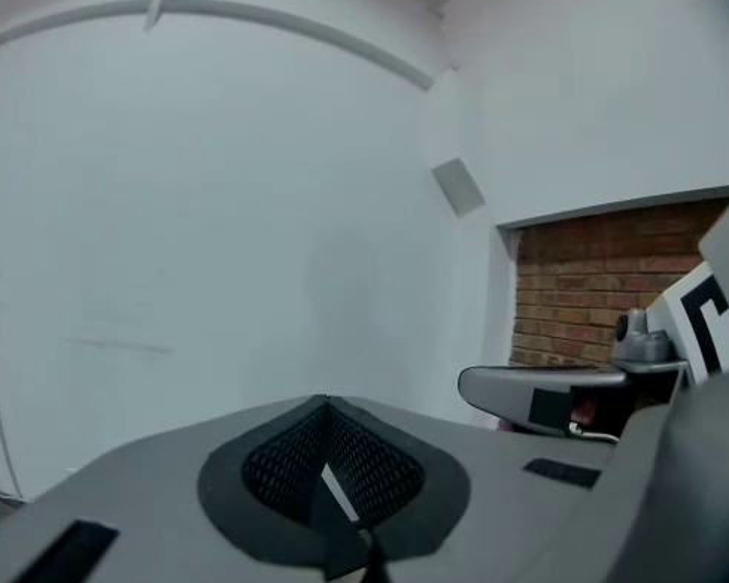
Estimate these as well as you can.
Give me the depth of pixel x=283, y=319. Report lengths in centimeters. The camera is 58.0 cm from pixel x=283, y=319.
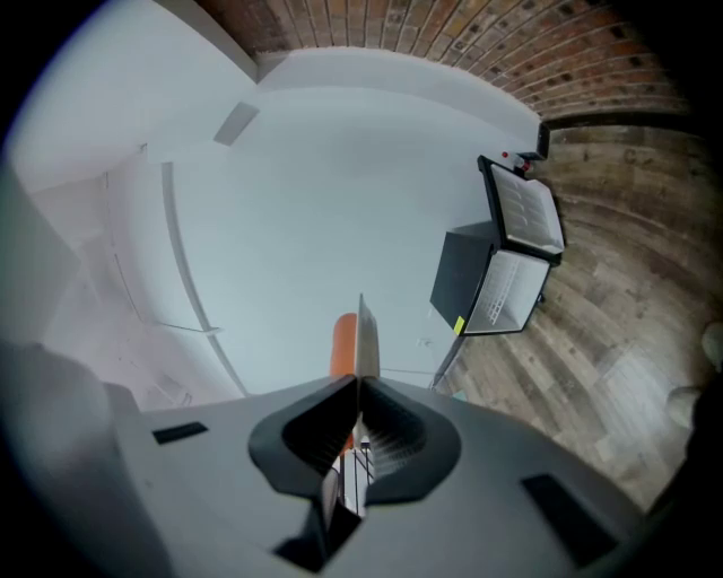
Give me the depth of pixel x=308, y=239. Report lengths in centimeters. The camera is 83.2 cm from pixel x=308, y=239.
